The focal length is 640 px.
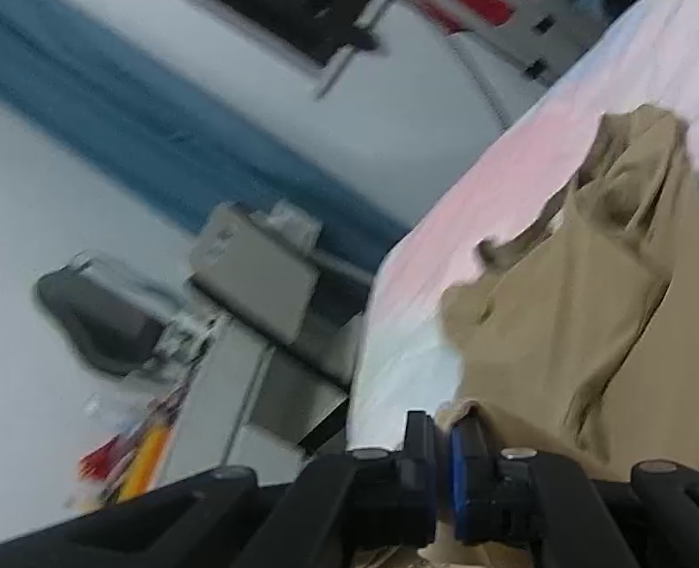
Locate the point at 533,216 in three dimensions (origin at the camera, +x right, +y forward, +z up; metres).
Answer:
(0.192, 0.653, 0.071)

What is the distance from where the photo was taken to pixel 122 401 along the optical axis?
1877 millimetres

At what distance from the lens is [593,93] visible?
2.161 ft

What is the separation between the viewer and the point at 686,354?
344mm

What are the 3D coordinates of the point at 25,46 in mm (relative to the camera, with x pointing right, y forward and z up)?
(-1290, 2150, 904)

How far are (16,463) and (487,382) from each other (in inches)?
58.66

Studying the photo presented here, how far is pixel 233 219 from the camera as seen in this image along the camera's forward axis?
1832 mm

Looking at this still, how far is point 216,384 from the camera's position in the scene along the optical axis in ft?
5.101

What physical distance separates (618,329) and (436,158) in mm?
1806

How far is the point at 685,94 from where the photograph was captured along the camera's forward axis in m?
0.495

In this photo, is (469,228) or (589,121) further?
(469,228)

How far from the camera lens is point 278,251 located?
188.3 cm

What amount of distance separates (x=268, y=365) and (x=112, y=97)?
1.272 meters

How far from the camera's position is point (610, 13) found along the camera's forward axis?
1260 millimetres

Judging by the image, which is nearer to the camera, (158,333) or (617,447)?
(617,447)

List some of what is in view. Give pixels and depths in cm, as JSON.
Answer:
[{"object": "grey desk", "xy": [220, 392], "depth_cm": 154.6}, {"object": "dark chair", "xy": [105, 324], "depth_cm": 204.4}]

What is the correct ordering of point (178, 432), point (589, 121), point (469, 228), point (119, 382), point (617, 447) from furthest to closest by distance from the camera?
1. point (119, 382)
2. point (178, 432)
3. point (469, 228)
4. point (589, 121)
5. point (617, 447)

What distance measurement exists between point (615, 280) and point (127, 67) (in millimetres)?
2147
